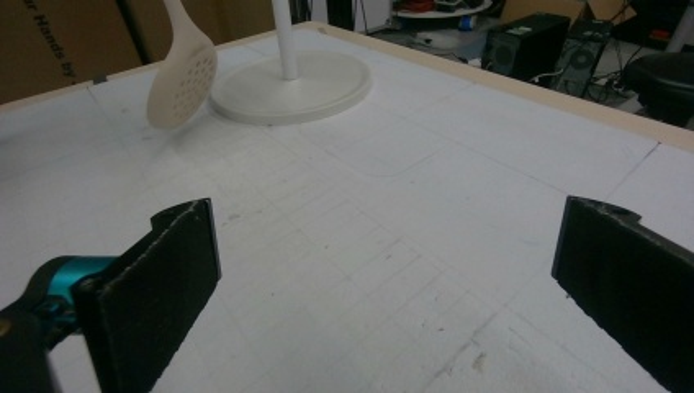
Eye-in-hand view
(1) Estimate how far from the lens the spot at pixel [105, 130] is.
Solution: The spot at pixel [105, 130] sits about 41.1 centimeters away.
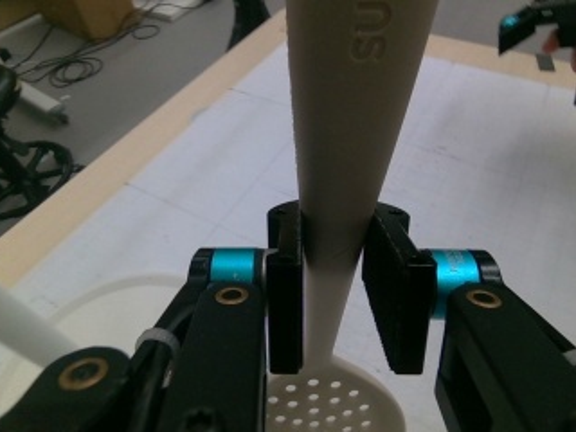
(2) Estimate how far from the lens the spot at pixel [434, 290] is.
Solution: The spot at pixel [434, 290] sits about 7.3 centimeters away.
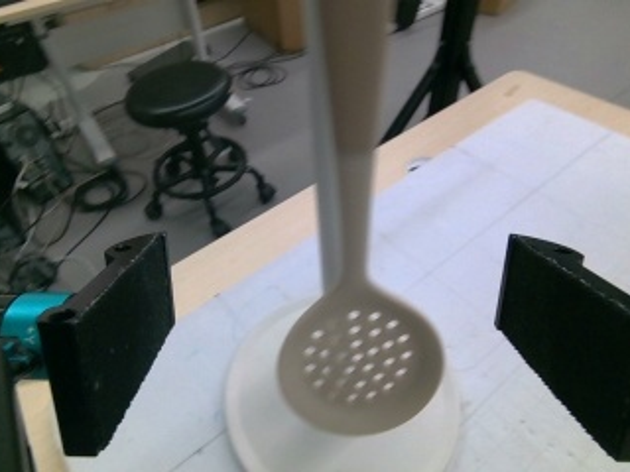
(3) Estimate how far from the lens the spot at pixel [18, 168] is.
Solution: The spot at pixel [18, 168] sits about 135.8 centimeters away.
